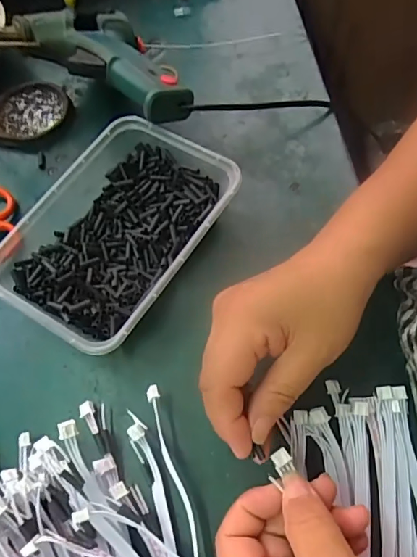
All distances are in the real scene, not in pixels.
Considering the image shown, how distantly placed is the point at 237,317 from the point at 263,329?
0.57 inches

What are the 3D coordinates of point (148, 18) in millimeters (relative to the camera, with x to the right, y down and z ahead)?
(-54, -240, 458)

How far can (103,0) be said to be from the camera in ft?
1.572

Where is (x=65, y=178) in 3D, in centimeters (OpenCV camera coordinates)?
(-10.1, -6.9, 34.2)

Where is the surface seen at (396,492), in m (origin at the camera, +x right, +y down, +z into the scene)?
(0.109, 0.124, 0.251)

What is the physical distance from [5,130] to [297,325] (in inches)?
12.86

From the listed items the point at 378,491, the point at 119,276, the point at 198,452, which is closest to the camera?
the point at 378,491

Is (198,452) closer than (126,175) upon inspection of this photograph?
Yes

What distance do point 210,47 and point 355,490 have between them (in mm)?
384

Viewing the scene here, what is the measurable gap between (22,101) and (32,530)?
34.8cm

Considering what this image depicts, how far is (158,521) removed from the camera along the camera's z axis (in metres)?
0.258

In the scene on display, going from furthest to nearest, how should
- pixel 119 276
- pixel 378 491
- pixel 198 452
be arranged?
pixel 119 276 > pixel 198 452 > pixel 378 491

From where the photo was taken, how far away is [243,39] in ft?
1.424

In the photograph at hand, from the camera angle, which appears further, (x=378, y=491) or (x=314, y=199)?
(x=314, y=199)

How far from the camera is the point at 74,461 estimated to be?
0.829 feet

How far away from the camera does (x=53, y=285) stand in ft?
1.033

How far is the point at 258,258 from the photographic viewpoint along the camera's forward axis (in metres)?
0.346

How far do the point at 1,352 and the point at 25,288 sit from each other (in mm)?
50

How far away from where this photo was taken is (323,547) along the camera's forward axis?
18.6 centimetres

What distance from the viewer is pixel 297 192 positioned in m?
0.363

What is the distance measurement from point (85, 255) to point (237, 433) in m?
0.184

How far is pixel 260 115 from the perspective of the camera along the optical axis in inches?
15.48

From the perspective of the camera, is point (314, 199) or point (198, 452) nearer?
point (198, 452)
